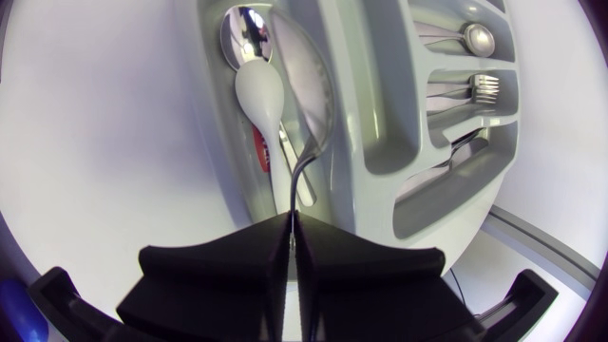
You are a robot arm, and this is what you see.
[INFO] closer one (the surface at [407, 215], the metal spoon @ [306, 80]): metal spoon @ [306, 80]
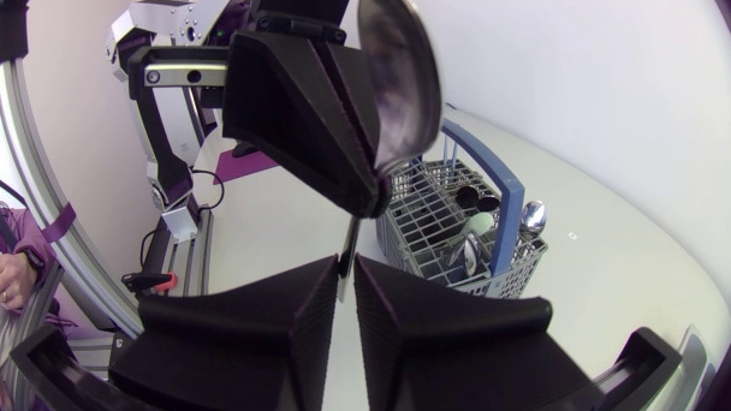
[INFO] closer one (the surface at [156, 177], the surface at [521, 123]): surface at [156, 177]
